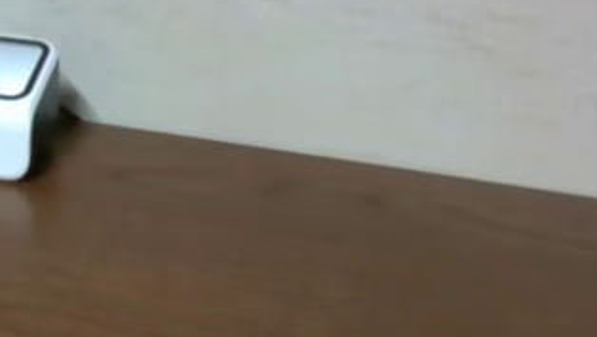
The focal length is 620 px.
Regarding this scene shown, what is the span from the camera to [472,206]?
58.1 cm

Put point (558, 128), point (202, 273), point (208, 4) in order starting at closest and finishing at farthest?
point (202, 273) → point (208, 4) → point (558, 128)

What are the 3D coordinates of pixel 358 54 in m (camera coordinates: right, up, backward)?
(0.052, 0.103, -0.592)

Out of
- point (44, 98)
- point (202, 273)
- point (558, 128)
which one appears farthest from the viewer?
point (558, 128)

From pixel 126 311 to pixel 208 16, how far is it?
1.030ft

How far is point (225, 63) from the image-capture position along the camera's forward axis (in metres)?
0.595

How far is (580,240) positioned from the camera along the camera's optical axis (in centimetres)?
55.5

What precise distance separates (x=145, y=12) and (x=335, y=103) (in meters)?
0.199

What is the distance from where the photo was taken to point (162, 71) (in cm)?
59.6

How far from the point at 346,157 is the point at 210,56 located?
0.549 feet

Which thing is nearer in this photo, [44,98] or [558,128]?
[44,98]

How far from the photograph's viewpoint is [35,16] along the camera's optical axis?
1.880 ft

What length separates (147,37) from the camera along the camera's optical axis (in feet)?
1.914

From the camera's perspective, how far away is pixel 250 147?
0.615 meters

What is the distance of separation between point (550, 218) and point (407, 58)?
189 mm

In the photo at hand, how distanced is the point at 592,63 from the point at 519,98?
62 millimetres

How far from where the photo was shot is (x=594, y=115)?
61.9cm

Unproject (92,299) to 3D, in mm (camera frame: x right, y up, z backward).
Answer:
(-127, -81, -362)

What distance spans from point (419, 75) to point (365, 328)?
0.287 m

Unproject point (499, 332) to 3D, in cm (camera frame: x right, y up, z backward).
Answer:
(12.7, -10.6, -41.4)

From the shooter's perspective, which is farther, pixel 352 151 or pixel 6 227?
pixel 352 151

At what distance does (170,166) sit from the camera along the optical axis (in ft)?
1.804
